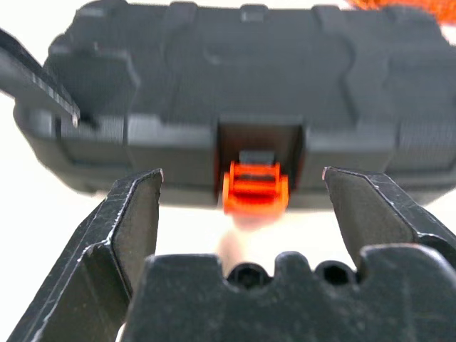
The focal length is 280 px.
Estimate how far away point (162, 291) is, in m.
0.047
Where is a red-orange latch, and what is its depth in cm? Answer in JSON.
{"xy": [255, 189], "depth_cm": 13.8}
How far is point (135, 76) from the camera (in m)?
0.145
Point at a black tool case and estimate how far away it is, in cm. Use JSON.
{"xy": [179, 87], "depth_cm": 14.0}
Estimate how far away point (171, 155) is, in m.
0.132
